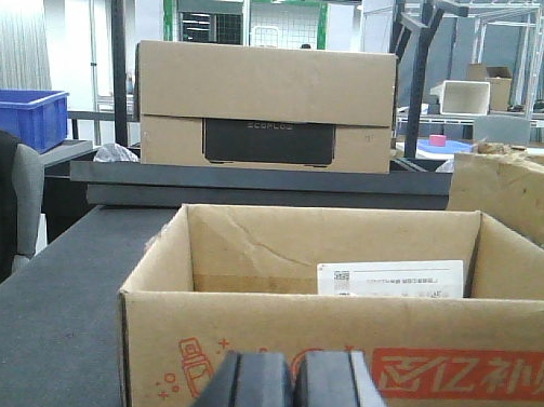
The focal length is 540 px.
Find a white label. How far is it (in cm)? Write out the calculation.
Pixel: (437, 280)
Edge pixels: (318, 279), (463, 279)
Apparent size = 463 - 318 = 145 px
True size ≈ 9.9 cm
Depth = focal length × true size / apparent size = 540 × 9.9 / 145 = 36.9 cm
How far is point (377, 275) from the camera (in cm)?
34.3
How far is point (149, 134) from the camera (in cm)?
100.8
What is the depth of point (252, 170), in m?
0.963
